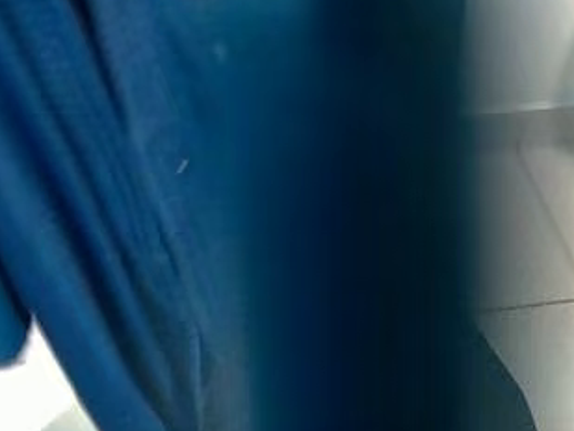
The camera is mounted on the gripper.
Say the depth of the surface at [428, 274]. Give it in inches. approx. 3.4 inches
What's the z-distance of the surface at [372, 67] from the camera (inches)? approx. 3.2 inches
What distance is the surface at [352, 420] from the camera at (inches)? approx. 3.3 inches
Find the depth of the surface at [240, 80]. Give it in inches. approx. 3.3 inches
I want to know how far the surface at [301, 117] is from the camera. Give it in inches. approx. 3.3 inches
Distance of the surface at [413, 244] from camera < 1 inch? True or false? false
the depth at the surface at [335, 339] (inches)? approx. 3.3 inches
